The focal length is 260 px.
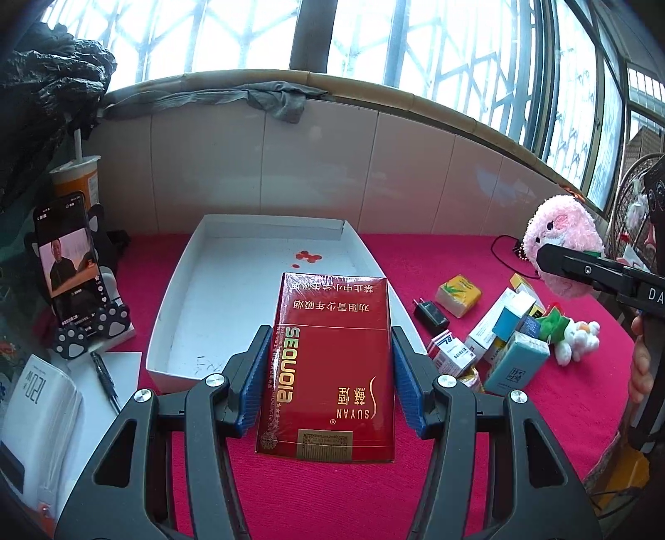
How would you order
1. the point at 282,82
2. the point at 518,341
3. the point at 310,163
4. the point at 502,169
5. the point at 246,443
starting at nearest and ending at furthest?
the point at 246,443, the point at 518,341, the point at 282,82, the point at 310,163, the point at 502,169

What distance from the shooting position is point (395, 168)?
0.467 metres

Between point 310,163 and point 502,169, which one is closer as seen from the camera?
point 310,163

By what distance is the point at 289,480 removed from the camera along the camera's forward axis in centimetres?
14.3

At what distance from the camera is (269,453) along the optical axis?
7.4 cm

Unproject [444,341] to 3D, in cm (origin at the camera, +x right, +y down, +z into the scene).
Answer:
(12.5, 7.5, 25.0)

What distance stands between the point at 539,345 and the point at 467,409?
0.741 ft

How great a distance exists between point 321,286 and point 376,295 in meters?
0.025

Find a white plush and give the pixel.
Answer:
(578,337)

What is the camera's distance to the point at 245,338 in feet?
0.827

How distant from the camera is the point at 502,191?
582 mm

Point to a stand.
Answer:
(112, 319)

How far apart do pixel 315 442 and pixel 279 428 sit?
1.4 cm

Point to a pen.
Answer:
[104, 374]

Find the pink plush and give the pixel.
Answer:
(557, 241)

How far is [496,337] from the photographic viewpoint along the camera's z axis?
10.03 inches

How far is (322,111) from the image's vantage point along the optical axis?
1.215ft

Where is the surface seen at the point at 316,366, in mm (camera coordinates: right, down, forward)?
(-5, 37, 95)

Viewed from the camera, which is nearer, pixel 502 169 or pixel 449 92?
pixel 502 169

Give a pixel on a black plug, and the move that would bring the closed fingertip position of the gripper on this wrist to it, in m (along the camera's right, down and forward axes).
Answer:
(430, 318), offset (0.127, 0.023, 0.170)

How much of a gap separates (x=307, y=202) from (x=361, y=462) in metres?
0.435

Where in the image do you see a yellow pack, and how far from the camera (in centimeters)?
(457, 291), 33.8 centimeters

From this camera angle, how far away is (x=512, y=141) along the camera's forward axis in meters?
0.546
